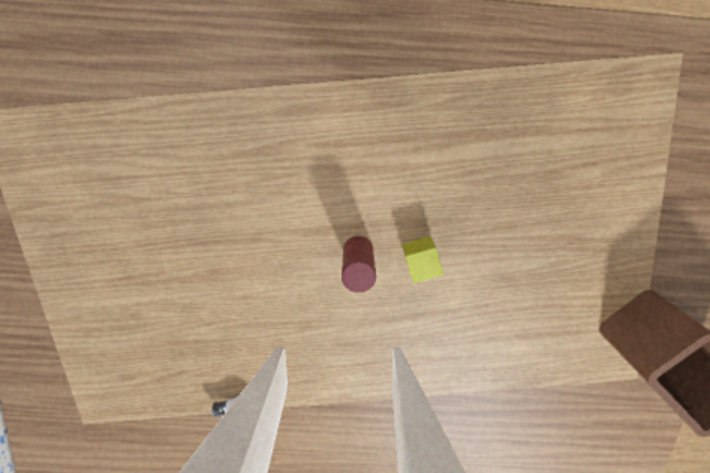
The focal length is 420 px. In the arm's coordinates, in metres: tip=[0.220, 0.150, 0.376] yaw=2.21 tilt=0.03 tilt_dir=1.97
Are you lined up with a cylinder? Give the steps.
Cylinder: pixel (358, 265)
Where the gripper would land: (349, 176)
Offset right in the picture ≈ 0.009 m
Offset up in the picture ≈ -0.067 m
Picture right, in the arm's axes = (cos(yaw), sin(yaw)) = (cos(2.21), sin(2.21)) = (-0.597, 0.803)
Picture up, in the arm's axes = (-sin(yaw), cos(yaw)) = (-0.803, -0.597)
Move = offset right × picture right + offset up × picture up = 0.009 × (-0.597, 0.803) + (-0.067) × (-0.803, -0.597) = (0.048, 0.047) m
New position = tip + move = (0.220, 0.150) + (0.048, 0.047) = (0.268, 0.197) m
Distance to move = √(0.048² + 0.047²) = 0.067 m
Lined up (within 0.02 m)? 0.067 ≥ 0.02, so no
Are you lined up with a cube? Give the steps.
Cube: pixel (423, 259)
Where the gripper would land: (349, 176)
Offset right in the picture ≈ 0.074 m
Offset up in the picture ≈ -0.077 m
Picture right, in the arm's axes = (cos(yaw), sin(yaw)) = (cos(2.21), sin(2.21)) = (-0.597, 0.803)
Picture up, in the arm's axes = (-sin(yaw), cos(yaw)) = (-0.803, -0.597)
Move = offset right × picture right + offset up × picture up = 0.074 × (-0.597, 0.803) + (-0.077) × (-0.803, -0.597) = (0.018, 0.105) m
New position = tip + move = (0.220, 0.150) + (0.018, 0.105) = (0.238, 0.255) m
Distance to move = √(0.018² + 0.105²) = 0.107 m
Lined up (within 0.02 m)? 0.107 ≥ 0.02, so no
